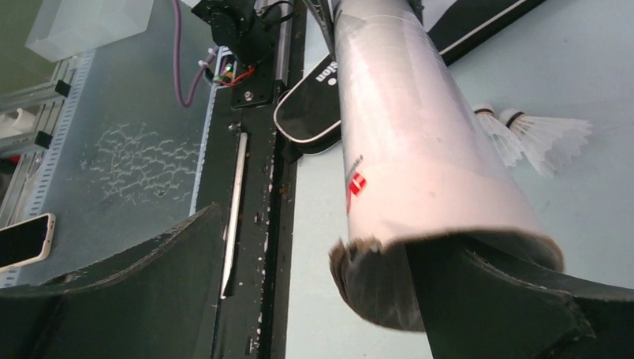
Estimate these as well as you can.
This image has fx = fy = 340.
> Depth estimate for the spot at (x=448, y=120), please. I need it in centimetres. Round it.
~13 centimetres
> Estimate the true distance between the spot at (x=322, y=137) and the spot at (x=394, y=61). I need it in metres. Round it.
~0.27 metres
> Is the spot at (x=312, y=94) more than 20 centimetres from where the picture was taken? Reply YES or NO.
YES
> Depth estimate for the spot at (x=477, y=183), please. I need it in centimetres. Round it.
~10 centimetres
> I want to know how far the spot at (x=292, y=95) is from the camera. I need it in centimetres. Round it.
~47 centimetres
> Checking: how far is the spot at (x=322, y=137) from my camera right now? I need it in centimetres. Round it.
~43 centimetres
